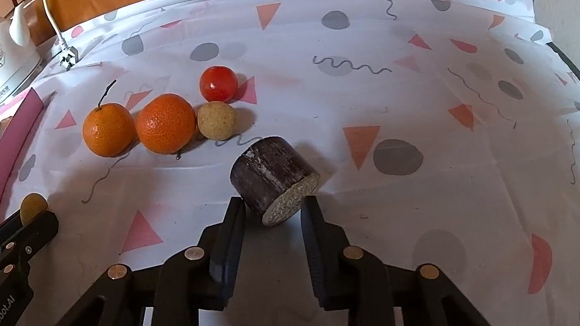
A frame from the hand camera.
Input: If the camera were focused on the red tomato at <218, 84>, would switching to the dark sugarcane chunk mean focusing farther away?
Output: No
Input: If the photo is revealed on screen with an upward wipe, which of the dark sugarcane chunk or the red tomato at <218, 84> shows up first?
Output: The dark sugarcane chunk
